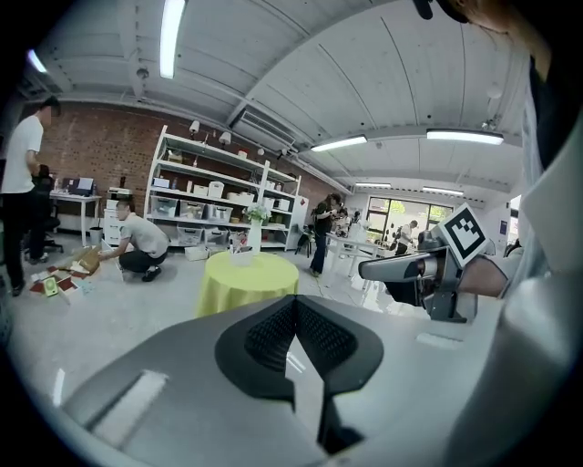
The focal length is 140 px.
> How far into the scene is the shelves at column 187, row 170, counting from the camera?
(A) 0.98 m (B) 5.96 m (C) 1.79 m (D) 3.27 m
C
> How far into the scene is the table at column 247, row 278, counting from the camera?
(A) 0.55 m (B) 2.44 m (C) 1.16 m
A
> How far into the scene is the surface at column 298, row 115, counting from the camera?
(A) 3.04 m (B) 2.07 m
B
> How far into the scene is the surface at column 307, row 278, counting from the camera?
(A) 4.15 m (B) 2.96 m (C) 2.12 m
C
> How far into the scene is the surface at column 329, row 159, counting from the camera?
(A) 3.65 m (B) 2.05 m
A
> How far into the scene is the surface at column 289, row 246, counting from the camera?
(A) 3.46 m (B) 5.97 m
A
